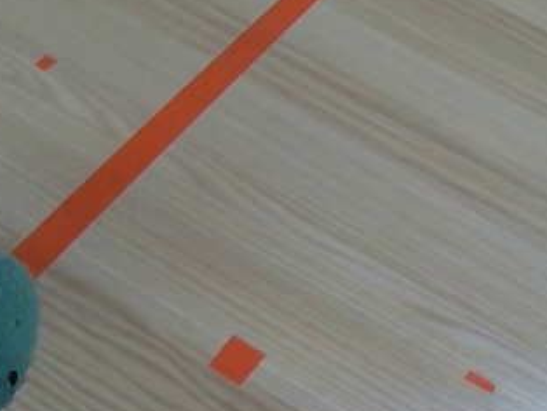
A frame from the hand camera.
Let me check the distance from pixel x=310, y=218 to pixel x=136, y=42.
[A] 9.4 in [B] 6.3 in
[B]
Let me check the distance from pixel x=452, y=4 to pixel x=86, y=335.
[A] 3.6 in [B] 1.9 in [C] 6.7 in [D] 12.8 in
[D]
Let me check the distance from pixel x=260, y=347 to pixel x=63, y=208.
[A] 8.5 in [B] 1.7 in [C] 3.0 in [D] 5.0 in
[D]
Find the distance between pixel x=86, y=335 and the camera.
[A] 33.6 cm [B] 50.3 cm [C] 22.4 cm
[A]
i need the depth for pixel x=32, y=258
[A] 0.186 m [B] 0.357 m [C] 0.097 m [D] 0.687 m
[B]
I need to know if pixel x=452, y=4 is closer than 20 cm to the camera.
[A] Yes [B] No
[B]
